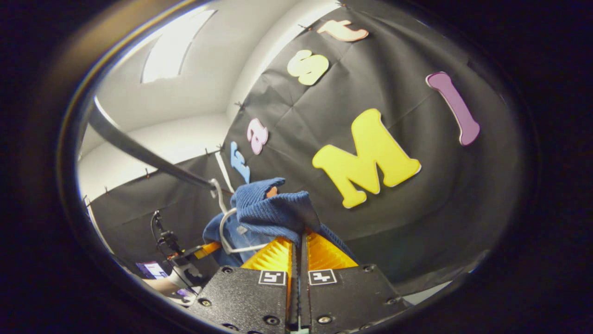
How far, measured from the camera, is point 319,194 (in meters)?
0.66

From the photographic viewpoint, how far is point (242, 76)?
162.1 centimetres

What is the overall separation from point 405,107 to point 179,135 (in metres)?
2.47

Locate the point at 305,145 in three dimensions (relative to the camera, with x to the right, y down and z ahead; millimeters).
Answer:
(36, -134, 681)

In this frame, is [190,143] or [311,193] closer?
[311,193]

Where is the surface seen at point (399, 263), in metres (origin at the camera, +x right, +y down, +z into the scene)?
(0.463, 0.478, 0.418)

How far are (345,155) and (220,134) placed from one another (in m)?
2.16

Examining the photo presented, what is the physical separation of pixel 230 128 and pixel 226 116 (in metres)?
1.40

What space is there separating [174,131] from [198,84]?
34.35 inches

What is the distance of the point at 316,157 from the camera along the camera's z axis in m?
0.64

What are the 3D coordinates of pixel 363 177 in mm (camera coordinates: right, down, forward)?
(242, 28, 502)

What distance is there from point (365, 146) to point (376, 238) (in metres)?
0.42

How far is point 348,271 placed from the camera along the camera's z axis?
62 millimetres

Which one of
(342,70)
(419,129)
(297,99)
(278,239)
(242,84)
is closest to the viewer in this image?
(278,239)

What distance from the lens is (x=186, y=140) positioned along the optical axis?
1648 millimetres

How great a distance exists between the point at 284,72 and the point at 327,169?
2.227 feet

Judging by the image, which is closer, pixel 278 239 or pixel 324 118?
pixel 278 239

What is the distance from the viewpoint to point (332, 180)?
0.60 m

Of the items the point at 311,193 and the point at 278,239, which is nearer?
the point at 278,239

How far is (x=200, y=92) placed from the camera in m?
1.53

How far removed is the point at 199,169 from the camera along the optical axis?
1.28m

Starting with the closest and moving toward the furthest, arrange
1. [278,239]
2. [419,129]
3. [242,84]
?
[278,239]
[419,129]
[242,84]

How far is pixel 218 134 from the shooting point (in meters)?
2.05
